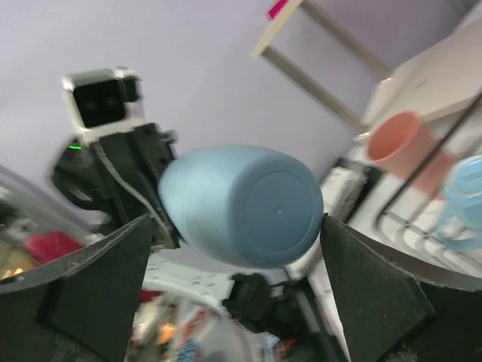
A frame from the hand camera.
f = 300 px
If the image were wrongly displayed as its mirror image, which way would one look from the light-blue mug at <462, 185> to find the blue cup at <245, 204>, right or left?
right
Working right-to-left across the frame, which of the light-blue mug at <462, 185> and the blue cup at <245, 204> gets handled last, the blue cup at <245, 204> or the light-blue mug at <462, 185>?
the blue cup
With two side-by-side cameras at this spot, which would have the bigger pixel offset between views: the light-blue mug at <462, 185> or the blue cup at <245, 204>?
the blue cup
